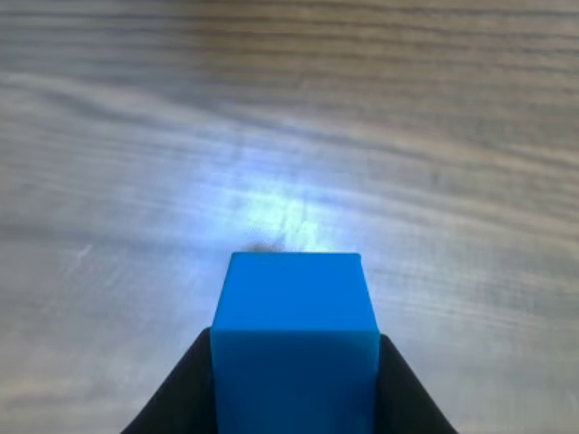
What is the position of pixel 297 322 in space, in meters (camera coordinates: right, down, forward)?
(0.001, 0.017, 0.077)

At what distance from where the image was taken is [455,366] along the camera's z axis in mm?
276

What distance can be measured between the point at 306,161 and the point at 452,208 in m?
0.079

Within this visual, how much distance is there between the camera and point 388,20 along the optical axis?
0.746ft

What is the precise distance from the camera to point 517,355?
0.275m

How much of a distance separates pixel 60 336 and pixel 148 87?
0.142 m

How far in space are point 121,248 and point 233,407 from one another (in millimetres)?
190

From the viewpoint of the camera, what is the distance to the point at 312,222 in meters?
0.250

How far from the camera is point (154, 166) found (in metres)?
0.240

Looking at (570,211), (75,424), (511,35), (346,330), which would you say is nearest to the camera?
(346,330)

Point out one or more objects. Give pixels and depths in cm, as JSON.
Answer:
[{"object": "blue cube", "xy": [296, 336], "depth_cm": 7.6}]

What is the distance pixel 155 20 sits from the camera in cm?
22.5

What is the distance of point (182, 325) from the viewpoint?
0.867 feet

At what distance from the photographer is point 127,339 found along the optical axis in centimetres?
26.6

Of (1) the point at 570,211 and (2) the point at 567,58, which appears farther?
(1) the point at 570,211

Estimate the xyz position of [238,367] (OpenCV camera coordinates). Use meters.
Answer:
(-0.008, 0.024, 0.077)

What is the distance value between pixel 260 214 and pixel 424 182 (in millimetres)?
84

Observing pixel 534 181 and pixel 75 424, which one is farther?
pixel 75 424
